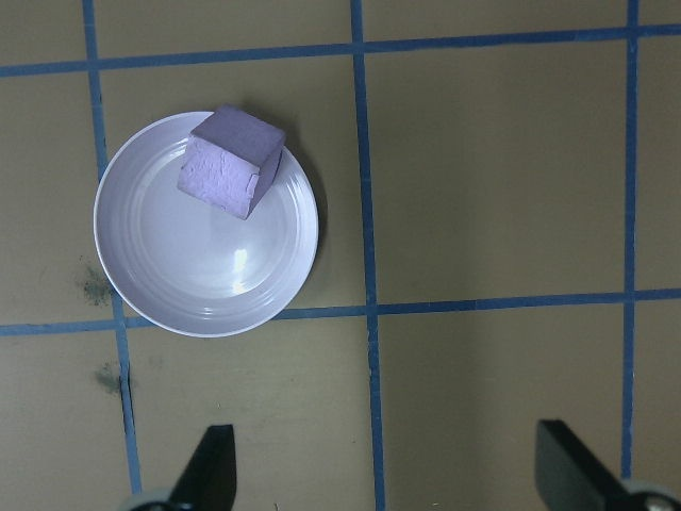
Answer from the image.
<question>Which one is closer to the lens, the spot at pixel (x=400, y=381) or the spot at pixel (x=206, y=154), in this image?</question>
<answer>The spot at pixel (x=206, y=154)</answer>
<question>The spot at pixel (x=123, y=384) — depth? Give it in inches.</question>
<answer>18.6 inches</answer>
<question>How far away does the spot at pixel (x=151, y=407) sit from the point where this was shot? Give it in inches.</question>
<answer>18.7 inches</answer>
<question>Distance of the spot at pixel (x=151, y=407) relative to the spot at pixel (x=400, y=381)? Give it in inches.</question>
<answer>9.5 inches</answer>
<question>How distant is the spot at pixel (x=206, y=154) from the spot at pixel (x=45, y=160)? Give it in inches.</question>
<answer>7.5 inches</answer>
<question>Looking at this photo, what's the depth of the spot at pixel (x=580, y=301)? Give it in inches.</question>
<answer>18.0 inches</answer>
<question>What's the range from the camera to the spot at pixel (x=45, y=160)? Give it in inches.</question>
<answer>17.8 inches</answer>
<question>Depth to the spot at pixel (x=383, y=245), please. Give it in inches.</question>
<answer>17.9 inches</answer>
